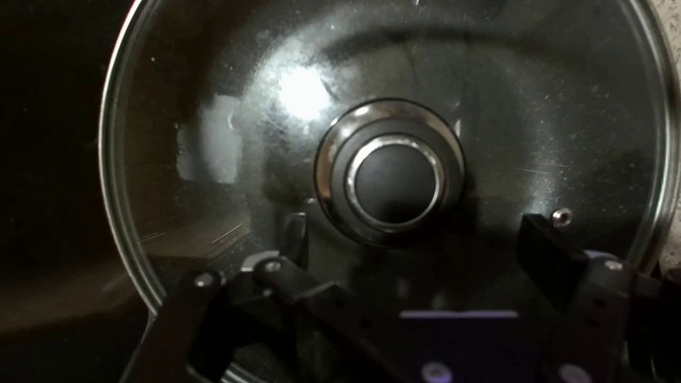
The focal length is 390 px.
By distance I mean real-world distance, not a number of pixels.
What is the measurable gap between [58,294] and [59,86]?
0.470 feet

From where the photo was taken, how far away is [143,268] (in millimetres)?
209

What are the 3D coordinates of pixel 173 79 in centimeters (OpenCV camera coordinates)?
(-9.2, -6.2, 21.3)

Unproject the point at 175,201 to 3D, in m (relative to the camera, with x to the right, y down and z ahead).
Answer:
(-0.098, 0.005, 0.229)

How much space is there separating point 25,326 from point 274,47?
26.4 cm

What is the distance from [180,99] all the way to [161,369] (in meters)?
0.18

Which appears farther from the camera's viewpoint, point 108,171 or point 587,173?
point 587,173

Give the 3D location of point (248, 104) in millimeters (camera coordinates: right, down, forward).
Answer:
(-58, -54, 240)

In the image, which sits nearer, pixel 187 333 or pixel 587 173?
pixel 187 333

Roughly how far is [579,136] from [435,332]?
0.19m

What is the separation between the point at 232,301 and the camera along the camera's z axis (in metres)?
0.11

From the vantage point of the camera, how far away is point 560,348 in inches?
2.97

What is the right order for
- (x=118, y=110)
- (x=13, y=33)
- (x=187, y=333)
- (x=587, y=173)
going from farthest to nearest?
(x=13, y=33) > (x=587, y=173) > (x=118, y=110) > (x=187, y=333)

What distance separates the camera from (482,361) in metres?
0.08

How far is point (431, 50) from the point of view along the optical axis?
23.6 cm

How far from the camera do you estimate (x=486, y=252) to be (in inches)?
9.59

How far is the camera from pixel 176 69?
212 mm

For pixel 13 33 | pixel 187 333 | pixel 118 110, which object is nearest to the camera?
pixel 187 333

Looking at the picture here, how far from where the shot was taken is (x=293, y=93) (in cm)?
24.1

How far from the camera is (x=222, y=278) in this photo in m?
0.11

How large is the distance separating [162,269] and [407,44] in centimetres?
19.2

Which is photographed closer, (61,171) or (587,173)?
(587,173)

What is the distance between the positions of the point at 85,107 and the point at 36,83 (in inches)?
1.35
